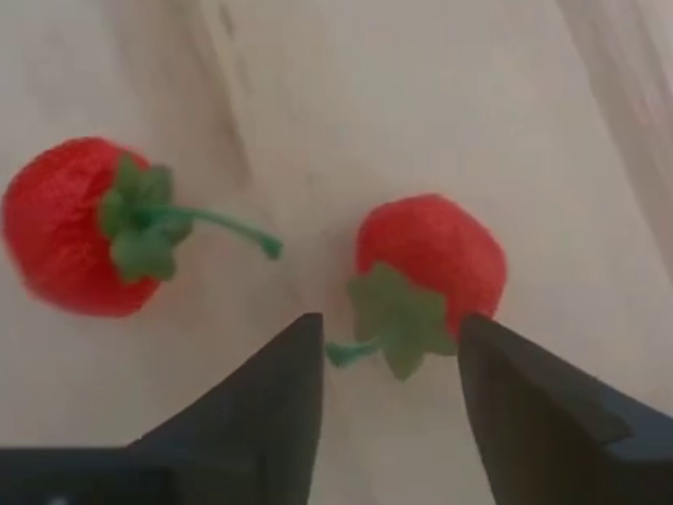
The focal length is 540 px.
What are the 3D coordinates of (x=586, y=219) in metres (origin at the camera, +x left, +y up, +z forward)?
(-0.079, 0.010, 0.165)

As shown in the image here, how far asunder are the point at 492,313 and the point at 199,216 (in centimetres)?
7.8

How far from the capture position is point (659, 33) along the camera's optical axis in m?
0.174

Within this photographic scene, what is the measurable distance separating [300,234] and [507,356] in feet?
0.261

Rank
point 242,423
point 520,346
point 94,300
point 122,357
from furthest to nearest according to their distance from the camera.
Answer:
point 122,357
point 94,300
point 520,346
point 242,423

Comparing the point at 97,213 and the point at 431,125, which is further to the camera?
the point at 431,125

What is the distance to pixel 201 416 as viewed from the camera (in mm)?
64

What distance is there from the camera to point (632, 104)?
0.171m

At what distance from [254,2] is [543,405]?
0.437 feet

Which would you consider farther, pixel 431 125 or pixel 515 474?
pixel 431 125

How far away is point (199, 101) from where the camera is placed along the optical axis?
0.483ft

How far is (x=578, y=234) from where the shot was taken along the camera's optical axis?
0.165 meters

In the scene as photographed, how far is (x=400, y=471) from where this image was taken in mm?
151

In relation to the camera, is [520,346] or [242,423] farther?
[520,346]

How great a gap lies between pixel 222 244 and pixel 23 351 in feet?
0.184

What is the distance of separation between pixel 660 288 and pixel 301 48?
135 mm

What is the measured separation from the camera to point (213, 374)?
0.471 feet

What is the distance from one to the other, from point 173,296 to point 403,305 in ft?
0.208

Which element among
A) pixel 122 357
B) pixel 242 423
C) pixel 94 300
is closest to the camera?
pixel 242 423

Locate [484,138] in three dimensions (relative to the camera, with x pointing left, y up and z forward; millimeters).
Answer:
(-45, 35, 161)

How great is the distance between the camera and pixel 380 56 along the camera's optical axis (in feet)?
0.515

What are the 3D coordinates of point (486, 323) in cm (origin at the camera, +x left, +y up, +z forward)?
(-2.8, -1.3, 10.0)

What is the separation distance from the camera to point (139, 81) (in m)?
0.145
